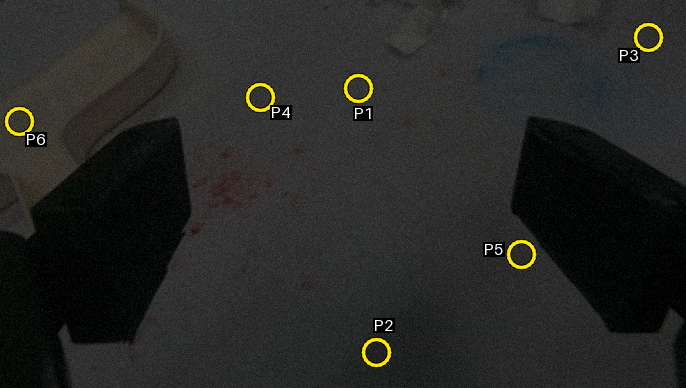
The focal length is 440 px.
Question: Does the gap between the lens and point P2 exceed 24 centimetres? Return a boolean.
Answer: False

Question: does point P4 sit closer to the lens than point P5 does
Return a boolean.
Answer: False

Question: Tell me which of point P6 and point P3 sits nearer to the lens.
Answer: Point P3

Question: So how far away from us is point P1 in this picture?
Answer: Around 19.3 centimetres

